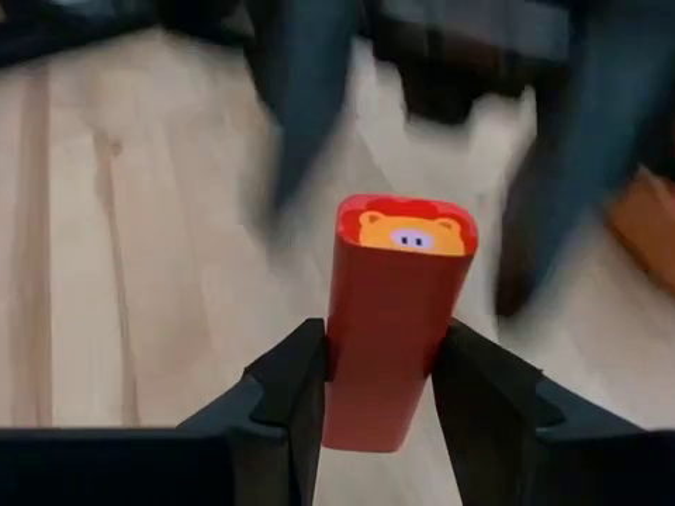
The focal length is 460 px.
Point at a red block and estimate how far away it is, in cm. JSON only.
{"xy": [407, 238], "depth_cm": 7.6}
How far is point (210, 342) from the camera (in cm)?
26.4
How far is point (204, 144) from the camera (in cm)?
35.2
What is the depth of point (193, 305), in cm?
27.7
